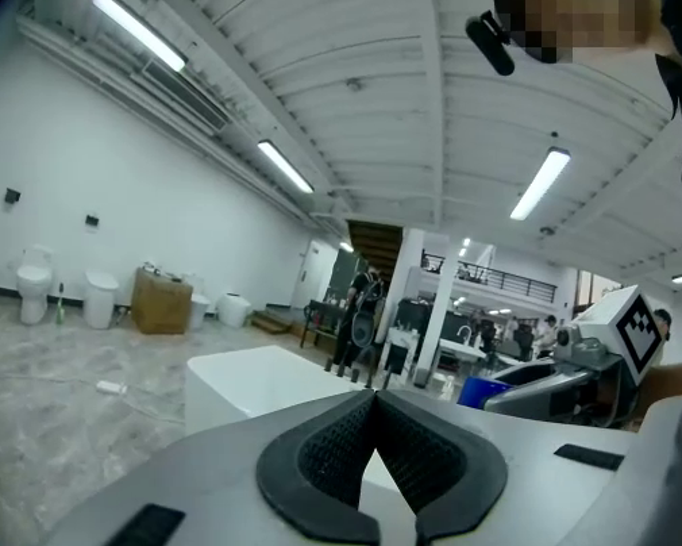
<question>For this image, determine the depth of the bathtub at (x=250, y=380). Round it.</question>
<answer>1.2 metres.</answer>
<question>checking depth order, point (x=265, y=230) or point (x=281, y=280) nearer the camera?</question>
<answer>Point (x=265, y=230).</answer>
<question>Along the viewing direction, how far away is point (x=276, y=280)? Round it.</question>
<answer>4.8 metres.</answer>
<question>Point (x=313, y=223): how much farther than point (x=469, y=322)? Round it.</question>
<answer>2.0 metres.</answer>
<question>Give the depth of point (x=266, y=195) relative to the camera. Round it.</question>
<answer>4.0 metres.</answer>
<question>please estimate depth for point (x=492, y=292)
Round it.</question>
<answer>3.5 metres.</answer>
